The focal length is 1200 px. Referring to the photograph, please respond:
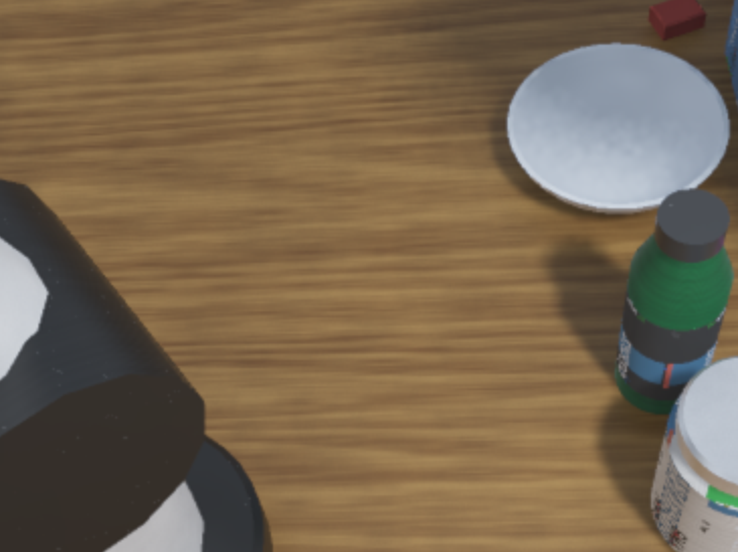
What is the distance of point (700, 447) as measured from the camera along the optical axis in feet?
1.618

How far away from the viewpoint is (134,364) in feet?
1.277

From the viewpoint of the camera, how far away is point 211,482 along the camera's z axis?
0.573 meters

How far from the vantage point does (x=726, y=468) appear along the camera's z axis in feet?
1.598

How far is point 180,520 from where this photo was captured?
1.705 ft

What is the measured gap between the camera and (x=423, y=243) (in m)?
0.685

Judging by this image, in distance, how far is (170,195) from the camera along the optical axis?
724mm

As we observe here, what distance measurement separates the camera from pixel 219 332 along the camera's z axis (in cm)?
66.4

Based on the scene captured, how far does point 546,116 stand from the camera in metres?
0.715
